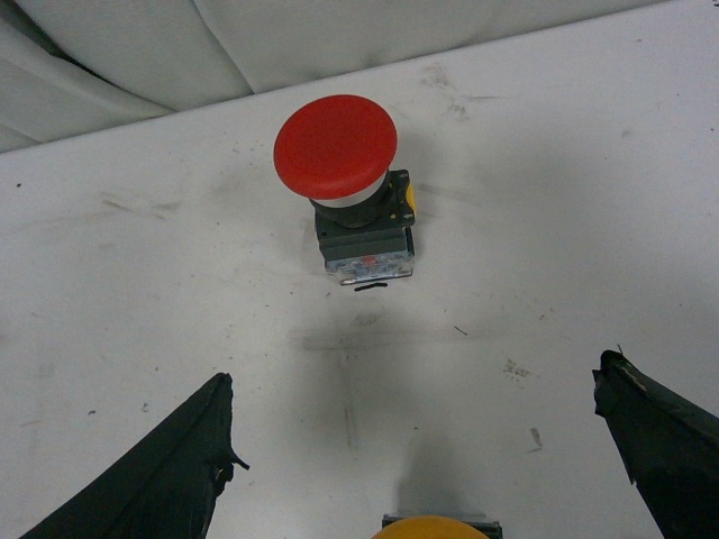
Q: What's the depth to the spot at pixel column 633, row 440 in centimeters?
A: 8.9 cm
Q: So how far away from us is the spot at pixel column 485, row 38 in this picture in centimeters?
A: 25.2 cm
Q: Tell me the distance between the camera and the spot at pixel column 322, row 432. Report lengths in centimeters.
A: 18.3 cm
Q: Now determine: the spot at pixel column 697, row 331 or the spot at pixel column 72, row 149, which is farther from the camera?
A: the spot at pixel column 72, row 149
